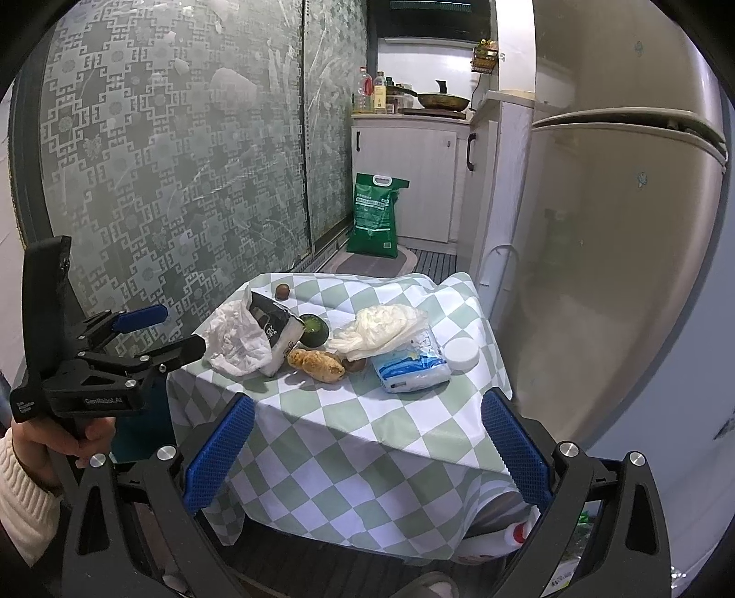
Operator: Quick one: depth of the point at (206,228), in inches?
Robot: 23.0 in.
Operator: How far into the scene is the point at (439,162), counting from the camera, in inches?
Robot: 47.1 in.
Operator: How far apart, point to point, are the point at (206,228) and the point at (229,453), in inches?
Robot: 25.9 in.
